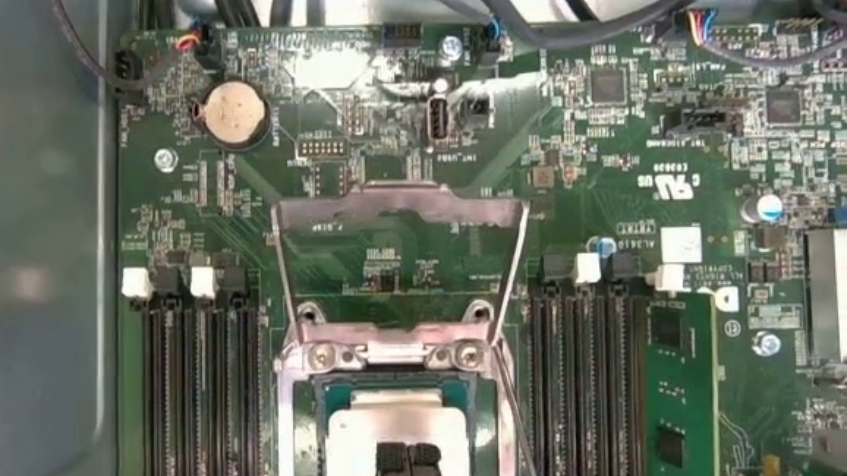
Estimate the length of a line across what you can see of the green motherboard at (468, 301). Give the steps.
Real span ≈ 21.8 cm
Opposite edges: (123, 294), (836, 309)
Span in pixels = √((836 - 123)² + (309 - 294)²) = 713 px
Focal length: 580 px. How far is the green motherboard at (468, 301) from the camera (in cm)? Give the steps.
Distance = focal length × real span / span in pixels = 580 × 21.8 / 713 = 17.7 cm
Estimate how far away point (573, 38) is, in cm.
18.2
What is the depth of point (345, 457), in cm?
17.8
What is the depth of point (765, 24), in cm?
19.2
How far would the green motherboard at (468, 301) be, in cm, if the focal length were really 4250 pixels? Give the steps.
Distance = focal length × real span / span in pixels = 4250 × 21.8 / 713 = 129.9 cm
